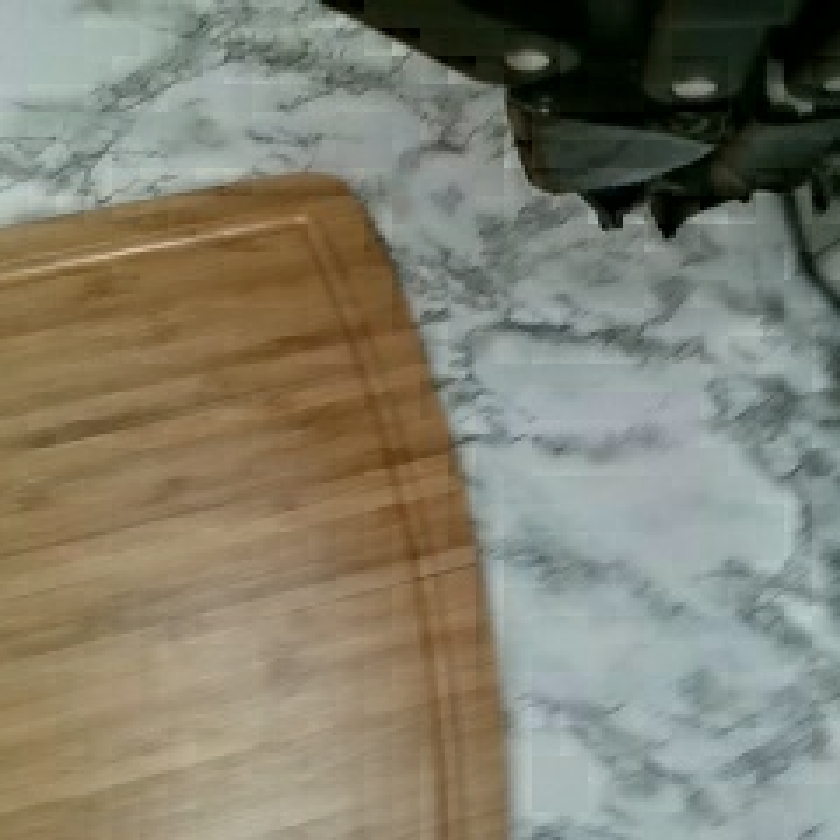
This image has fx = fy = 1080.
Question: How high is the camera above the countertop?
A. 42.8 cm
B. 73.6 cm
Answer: A

